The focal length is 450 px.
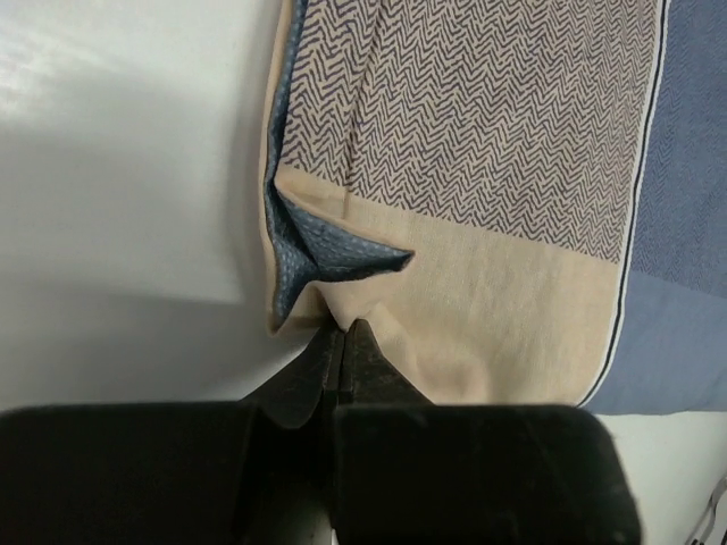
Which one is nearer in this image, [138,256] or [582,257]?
[138,256]

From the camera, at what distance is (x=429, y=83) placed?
5.50 inches

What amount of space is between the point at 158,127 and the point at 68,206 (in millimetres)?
28

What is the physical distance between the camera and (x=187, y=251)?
12.1cm

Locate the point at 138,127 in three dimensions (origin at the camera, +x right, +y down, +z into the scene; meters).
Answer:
(-0.056, -0.037, 0.108)

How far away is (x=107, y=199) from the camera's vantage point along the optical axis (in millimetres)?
108

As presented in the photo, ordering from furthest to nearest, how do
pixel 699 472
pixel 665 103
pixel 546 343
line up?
pixel 699 472 → pixel 665 103 → pixel 546 343

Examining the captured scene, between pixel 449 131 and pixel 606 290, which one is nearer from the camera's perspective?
pixel 449 131

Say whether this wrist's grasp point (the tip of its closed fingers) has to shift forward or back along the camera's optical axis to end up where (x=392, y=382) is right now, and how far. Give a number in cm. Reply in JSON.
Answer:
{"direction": "back", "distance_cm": 5.8}

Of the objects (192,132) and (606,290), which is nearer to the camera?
(192,132)

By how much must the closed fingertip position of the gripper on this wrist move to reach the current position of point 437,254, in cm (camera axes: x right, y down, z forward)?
(3.0, -2.4, 0.3)

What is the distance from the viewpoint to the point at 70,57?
0.098 meters

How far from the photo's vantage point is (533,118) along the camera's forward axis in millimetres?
159

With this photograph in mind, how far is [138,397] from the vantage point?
4.86 inches

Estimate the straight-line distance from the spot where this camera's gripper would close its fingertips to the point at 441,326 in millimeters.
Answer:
34

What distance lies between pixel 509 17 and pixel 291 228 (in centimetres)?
10.3

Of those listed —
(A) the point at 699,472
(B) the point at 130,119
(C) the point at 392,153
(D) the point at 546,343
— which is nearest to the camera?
(B) the point at 130,119

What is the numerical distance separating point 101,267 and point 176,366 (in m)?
0.034

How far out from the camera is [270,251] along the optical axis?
0.128 m

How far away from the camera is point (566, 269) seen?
0.586ft

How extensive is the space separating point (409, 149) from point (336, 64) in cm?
3.3

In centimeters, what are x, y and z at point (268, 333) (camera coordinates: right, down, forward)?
(-3.1, 1.7, 13.9)

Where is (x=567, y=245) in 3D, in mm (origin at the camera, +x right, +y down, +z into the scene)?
(80, -13, 177)

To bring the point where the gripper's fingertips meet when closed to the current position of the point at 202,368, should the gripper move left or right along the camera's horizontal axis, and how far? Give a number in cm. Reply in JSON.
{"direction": "left", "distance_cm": 4.2}

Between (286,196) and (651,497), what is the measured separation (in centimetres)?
37.4

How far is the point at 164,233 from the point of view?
0.117 metres

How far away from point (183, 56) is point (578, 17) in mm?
142
